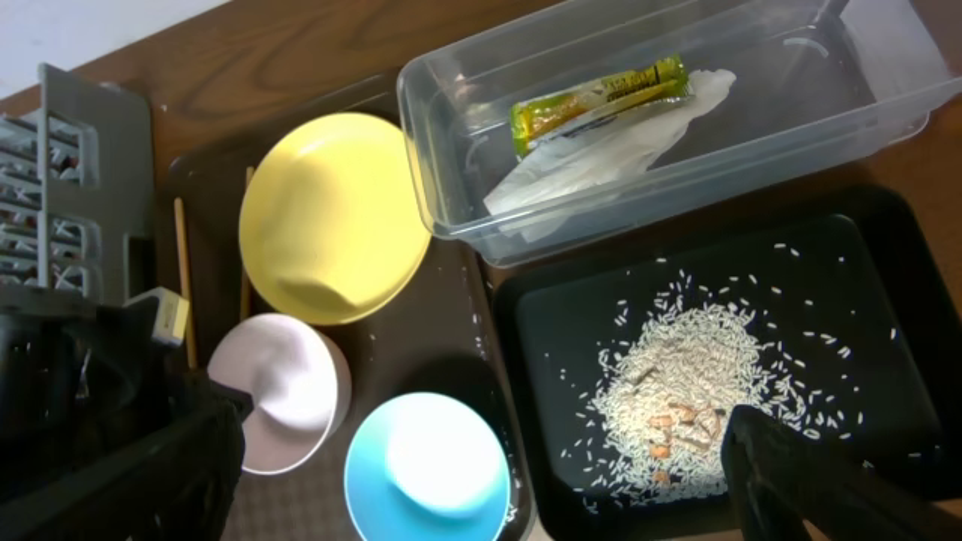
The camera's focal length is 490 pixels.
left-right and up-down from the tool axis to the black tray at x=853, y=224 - Right by 25.9 centimeters; down by 4.0 centimeters.
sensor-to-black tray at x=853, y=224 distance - 33.5 centimeters.
